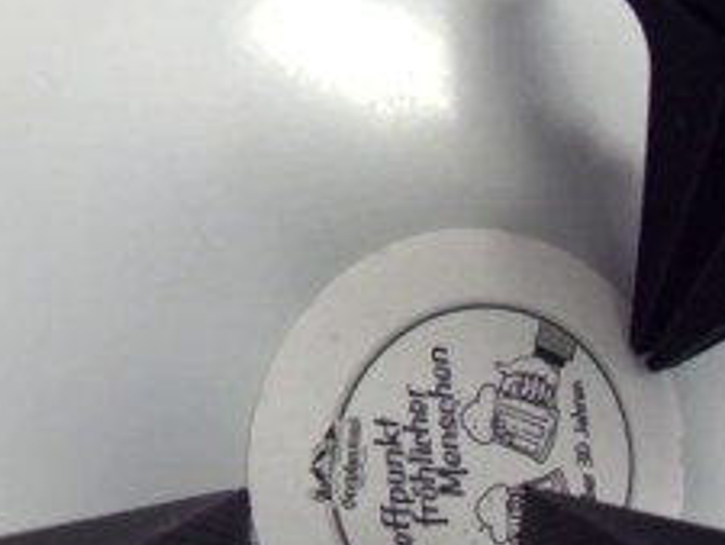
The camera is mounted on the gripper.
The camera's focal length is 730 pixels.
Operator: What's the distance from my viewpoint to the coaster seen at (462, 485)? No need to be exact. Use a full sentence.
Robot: The distance between the camera and the coaster seen at (462, 485) comes out to 15 centimetres.
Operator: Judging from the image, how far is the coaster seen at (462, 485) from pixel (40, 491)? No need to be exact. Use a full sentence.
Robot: The real-world distance between the coaster seen at (462, 485) and pixel (40, 491) is approximately 8 centimetres.
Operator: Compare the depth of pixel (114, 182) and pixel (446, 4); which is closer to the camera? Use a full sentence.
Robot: Of pixel (446, 4) and pixel (114, 182), the one nearer the lens is pixel (114, 182).
